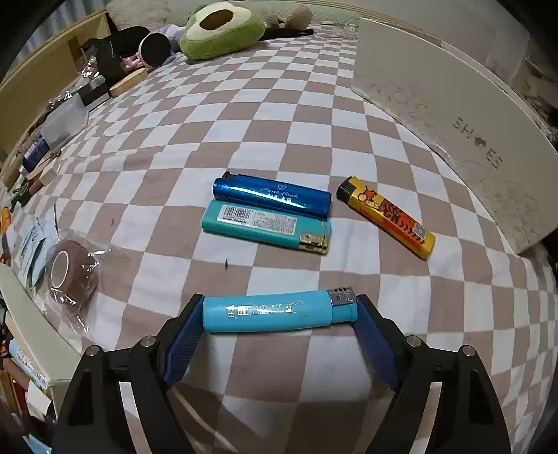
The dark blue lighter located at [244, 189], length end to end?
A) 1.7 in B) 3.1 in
B)
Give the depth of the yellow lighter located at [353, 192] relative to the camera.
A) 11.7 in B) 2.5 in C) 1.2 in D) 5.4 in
D)
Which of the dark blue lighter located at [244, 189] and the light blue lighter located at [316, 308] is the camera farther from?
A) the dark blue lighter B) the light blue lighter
A)
